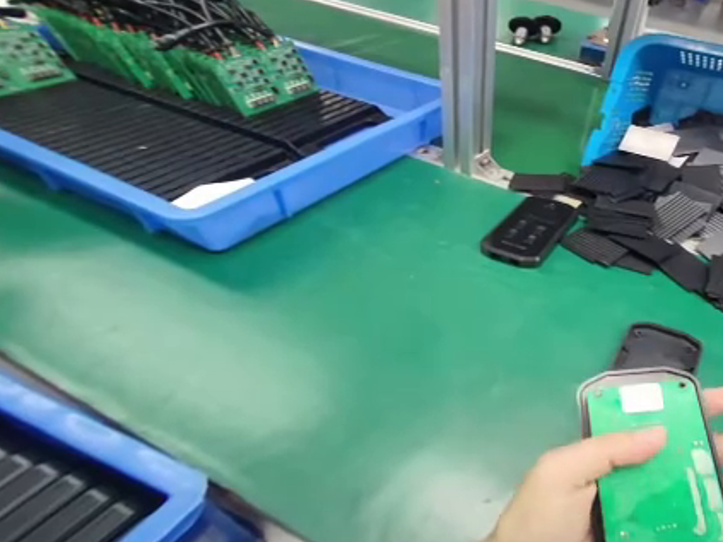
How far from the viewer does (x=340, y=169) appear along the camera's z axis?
0.606 m

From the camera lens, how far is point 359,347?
493 mm

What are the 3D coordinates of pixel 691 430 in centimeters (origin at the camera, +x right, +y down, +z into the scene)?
(15.5, 10.9, 25.8)

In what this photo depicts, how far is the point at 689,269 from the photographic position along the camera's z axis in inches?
18.43

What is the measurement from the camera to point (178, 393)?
1.640 ft

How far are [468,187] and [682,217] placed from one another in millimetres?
246

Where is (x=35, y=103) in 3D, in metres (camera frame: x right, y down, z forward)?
(-0.362, -0.271, 0.806)

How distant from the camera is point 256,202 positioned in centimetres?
56.3

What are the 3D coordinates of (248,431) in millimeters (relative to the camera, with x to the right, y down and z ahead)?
(-63, 135, 463)

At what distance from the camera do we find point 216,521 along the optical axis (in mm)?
522

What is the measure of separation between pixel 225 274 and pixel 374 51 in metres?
0.701

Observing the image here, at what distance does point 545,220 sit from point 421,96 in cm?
31.2

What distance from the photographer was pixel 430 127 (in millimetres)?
652

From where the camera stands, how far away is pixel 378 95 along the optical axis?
29.64 inches

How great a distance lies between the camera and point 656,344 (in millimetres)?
427

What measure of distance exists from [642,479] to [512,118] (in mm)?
665
